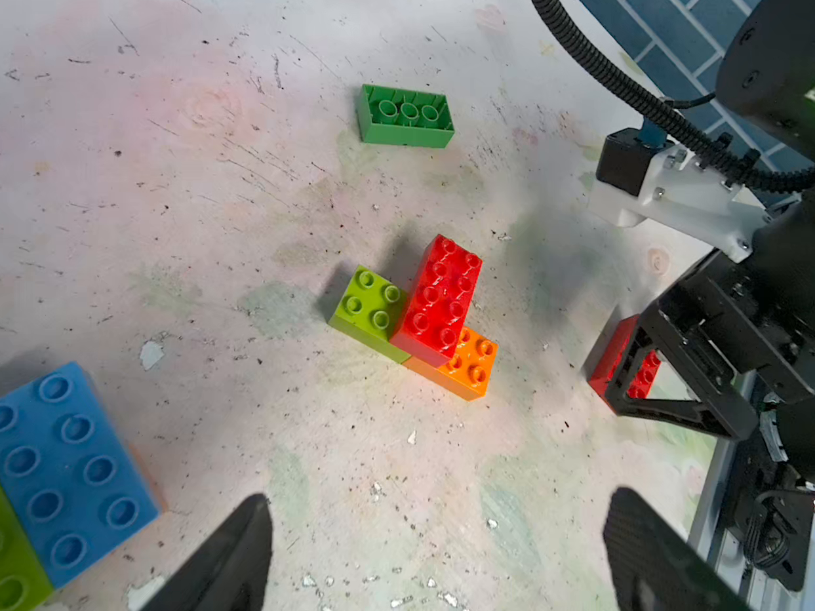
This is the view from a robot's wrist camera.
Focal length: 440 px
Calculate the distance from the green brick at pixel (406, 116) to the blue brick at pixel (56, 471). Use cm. As the crow flies, the green brick at pixel (406, 116) to the blue brick at pixel (56, 471) is 24.1 cm.
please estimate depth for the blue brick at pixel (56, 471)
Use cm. The blue brick at pixel (56, 471) is at a depth of 15.2 cm.
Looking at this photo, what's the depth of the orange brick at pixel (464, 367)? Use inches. Seen from the camera, the orange brick at pixel (464, 367) lies at a depth of 9.9 in.
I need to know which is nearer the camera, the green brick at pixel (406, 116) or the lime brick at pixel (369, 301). When the green brick at pixel (406, 116) and the lime brick at pixel (369, 301) are compared by distance to the camera, the closer is the lime brick.
